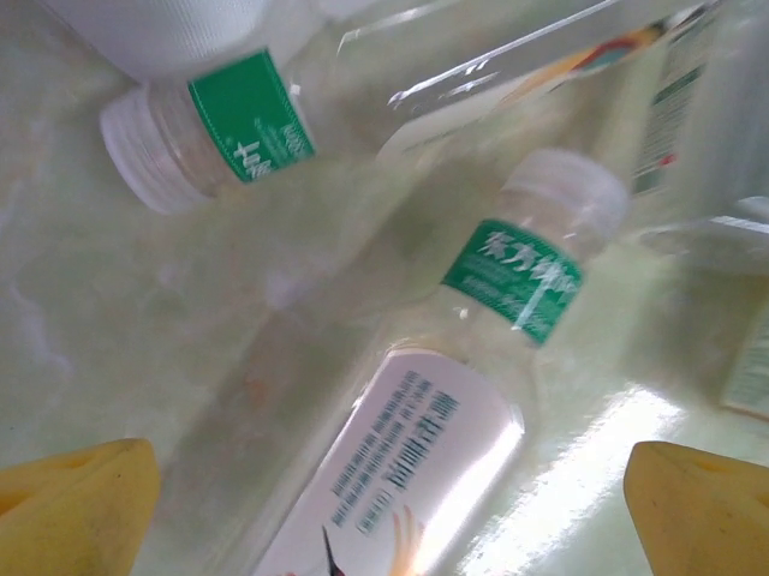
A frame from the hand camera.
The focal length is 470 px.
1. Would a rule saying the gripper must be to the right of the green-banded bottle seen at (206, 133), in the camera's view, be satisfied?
yes
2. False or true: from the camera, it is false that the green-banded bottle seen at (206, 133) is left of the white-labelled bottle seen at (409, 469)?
false
